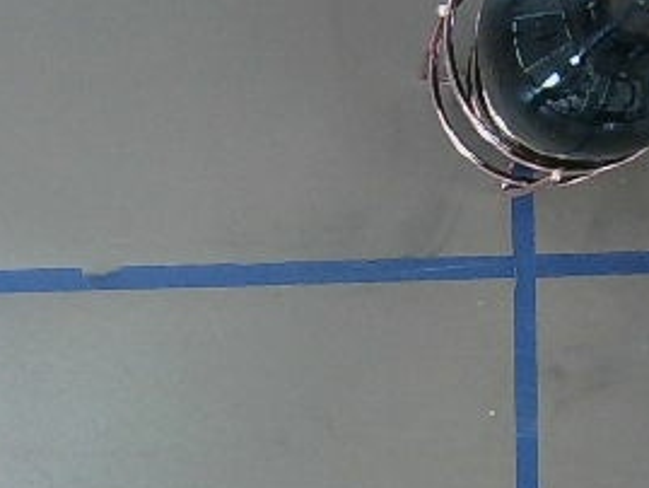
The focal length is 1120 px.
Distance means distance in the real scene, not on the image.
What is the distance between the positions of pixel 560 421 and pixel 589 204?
0.095m

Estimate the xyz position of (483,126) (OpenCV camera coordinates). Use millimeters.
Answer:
(58, -43, 411)

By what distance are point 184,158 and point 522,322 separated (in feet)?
0.528

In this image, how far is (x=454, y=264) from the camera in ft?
1.579

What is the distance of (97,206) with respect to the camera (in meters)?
0.487

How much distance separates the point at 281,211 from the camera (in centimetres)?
48.4

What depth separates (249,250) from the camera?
0.484 metres

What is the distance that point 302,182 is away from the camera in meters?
0.484

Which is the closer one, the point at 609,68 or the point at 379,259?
the point at 609,68

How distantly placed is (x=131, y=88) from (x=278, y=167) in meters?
0.070

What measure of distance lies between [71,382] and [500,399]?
0.186m

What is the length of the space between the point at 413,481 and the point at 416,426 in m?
0.025

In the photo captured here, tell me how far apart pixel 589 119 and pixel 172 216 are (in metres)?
0.221

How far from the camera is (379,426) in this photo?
0.481 meters

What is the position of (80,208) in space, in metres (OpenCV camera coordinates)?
(-0.103, -0.014, 0.487)

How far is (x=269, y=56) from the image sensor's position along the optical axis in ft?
1.592

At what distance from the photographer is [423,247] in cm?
48.2

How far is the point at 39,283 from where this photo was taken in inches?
19.17

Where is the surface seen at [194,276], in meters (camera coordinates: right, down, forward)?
(-0.055, 0.014, 0.485)

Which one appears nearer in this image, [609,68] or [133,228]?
[609,68]
